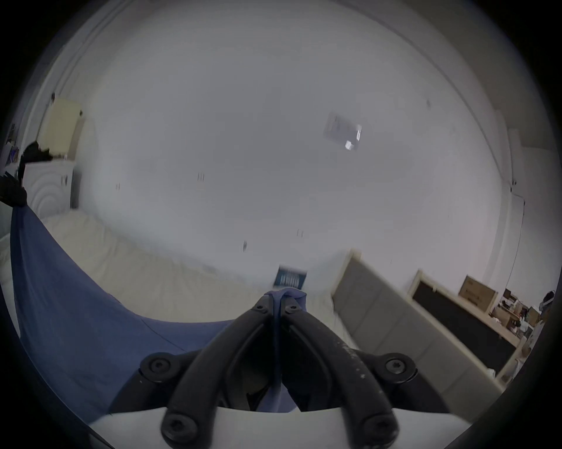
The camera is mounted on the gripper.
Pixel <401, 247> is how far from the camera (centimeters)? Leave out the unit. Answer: 104.6
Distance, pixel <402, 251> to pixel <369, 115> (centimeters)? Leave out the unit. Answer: 101.4
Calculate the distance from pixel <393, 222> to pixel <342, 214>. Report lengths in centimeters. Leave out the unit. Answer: 42.5
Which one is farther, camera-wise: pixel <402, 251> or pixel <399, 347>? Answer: pixel <402, 251>
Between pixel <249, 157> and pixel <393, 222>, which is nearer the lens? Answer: pixel <249, 157>
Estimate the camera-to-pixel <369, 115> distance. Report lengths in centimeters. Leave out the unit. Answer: 82.8
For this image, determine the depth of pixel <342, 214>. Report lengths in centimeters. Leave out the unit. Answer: 94.6
